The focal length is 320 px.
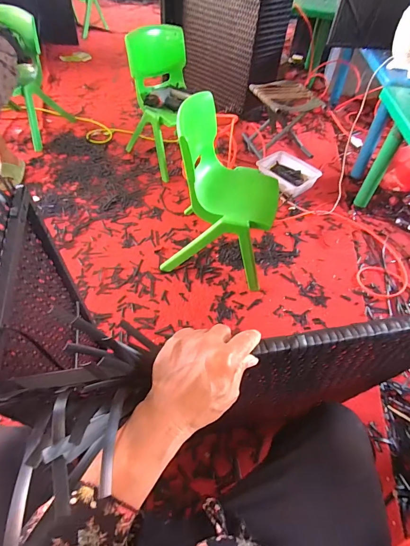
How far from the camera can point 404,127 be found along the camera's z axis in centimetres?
108.6

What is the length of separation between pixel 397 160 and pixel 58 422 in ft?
6.44

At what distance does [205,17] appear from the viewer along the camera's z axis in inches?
78.08

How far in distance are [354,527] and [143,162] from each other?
5.464ft

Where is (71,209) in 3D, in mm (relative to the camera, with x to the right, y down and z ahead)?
(-593, -280, 1400)

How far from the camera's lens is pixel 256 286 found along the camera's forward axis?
3.738ft

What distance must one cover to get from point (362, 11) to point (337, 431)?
188.1 cm

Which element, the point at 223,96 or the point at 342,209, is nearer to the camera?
the point at 342,209

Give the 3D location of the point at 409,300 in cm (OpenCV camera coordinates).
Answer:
(78.1, 10.4, 120.7)

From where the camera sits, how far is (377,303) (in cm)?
117.8

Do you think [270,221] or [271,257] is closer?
[270,221]

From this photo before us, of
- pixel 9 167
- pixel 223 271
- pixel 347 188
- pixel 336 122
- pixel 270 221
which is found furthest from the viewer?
pixel 336 122

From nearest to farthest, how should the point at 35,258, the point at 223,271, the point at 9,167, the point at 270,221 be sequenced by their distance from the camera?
the point at 35,258
the point at 270,221
the point at 223,271
the point at 9,167

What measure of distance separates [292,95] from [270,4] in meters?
0.72

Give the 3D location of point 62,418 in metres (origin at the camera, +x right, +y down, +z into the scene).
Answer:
(-0.110, 0.112, 0.244)

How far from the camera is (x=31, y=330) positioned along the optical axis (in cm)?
44.3

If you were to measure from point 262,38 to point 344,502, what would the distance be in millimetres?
2481

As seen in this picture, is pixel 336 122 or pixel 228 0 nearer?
pixel 228 0

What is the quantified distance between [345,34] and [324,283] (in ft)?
4.25

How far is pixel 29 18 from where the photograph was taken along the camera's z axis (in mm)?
1493

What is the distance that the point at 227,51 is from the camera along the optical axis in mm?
2006

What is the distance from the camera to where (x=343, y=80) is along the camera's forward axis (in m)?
2.37

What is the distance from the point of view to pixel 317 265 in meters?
1.29
